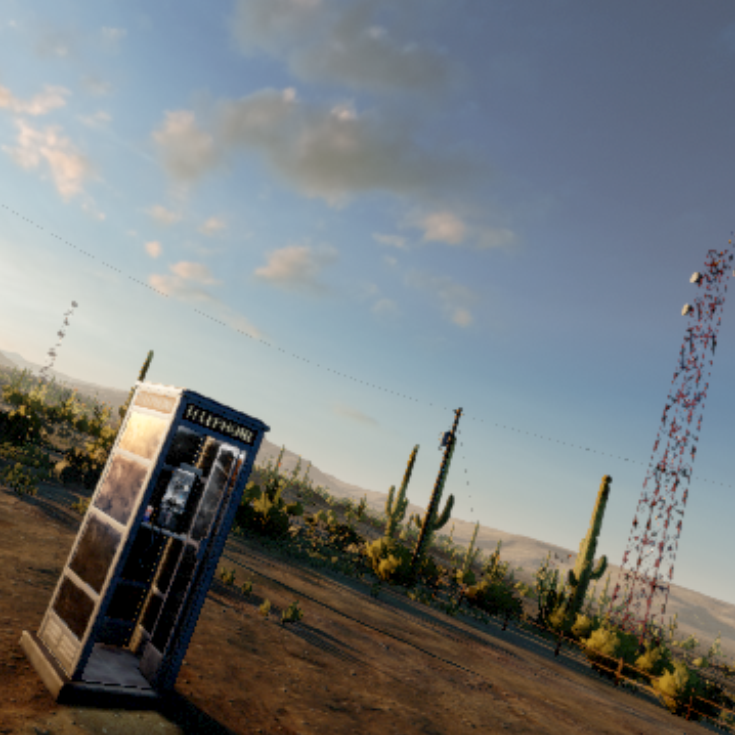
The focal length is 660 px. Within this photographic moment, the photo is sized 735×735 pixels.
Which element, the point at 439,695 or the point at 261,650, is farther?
the point at 439,695

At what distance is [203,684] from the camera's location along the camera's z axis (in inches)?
267

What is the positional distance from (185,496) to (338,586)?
15.4 meters

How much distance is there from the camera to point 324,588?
18807 millimetres

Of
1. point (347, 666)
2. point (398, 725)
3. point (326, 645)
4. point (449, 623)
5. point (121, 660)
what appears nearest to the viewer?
point (121, 660)

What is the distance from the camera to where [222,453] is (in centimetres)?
638

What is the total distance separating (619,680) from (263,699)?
22539 mm

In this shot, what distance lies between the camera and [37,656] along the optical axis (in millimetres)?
5442

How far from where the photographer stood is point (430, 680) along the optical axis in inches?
458

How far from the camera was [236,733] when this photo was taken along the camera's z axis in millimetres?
5807

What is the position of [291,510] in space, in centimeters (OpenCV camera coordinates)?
(-960, 1764, 7813)

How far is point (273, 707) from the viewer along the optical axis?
6.94m

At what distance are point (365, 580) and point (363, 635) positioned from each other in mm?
14168

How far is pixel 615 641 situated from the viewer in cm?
2692

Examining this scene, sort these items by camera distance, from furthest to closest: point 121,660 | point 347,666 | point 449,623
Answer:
point 449,623, point 347,666, point 121,660

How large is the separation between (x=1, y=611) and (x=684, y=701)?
76.0ft

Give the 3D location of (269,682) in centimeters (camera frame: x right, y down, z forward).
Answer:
(-123, 382, 777)

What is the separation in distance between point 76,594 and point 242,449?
77.2 inches

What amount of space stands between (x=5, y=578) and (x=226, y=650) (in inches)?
115

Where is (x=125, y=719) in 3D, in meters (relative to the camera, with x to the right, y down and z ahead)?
(-2.01, 2.92, 5.19)

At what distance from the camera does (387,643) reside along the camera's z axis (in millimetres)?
13826

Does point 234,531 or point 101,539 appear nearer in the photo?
point 101,539
